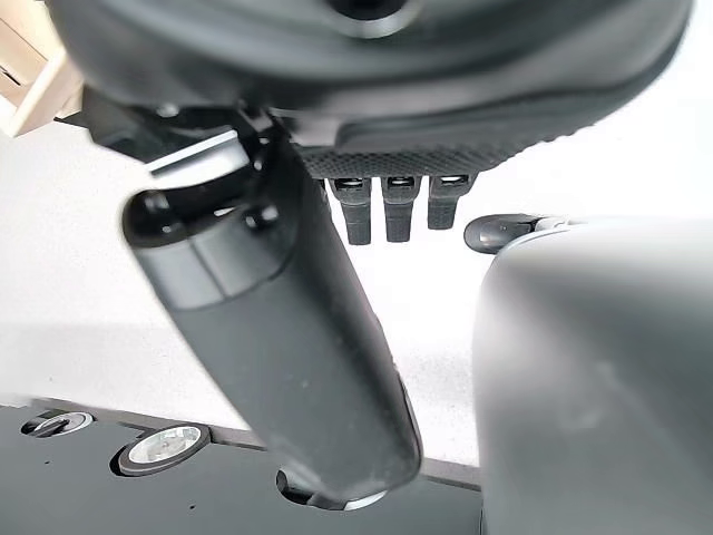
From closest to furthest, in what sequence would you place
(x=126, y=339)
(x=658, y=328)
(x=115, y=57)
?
(x=115, y=57), (x=658, y=328), (x=126, y=339)

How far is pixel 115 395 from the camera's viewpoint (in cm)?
77.7

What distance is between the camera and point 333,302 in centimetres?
6.6

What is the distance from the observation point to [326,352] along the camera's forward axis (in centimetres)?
6.7

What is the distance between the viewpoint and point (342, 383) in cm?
7.2

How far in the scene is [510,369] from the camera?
136 mm

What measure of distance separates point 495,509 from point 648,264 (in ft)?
0.34

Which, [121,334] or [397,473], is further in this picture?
[121,334]

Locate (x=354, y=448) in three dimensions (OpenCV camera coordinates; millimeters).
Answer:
(0, 41, 79)

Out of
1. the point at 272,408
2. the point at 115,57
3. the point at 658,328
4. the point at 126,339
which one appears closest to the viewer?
the point at 115,57

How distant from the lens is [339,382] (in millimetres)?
71

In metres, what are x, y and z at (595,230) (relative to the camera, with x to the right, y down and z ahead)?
(0.111, -0.022, 0.153)

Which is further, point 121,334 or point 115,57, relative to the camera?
point 121,334

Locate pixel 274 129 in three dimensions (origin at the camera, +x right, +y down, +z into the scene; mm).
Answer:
(-13, -25, 57)

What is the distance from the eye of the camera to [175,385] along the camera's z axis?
718 mm

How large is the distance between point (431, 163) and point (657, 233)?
0.15 meters

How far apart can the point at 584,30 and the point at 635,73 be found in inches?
0.73

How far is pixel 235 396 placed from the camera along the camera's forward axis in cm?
6.6

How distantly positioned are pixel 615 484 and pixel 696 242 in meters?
0.11

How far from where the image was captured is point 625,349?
4.19 inches

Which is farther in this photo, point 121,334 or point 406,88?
point 121,334

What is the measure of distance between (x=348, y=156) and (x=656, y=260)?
5.04 inches

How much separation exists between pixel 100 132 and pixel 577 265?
0.510 feet
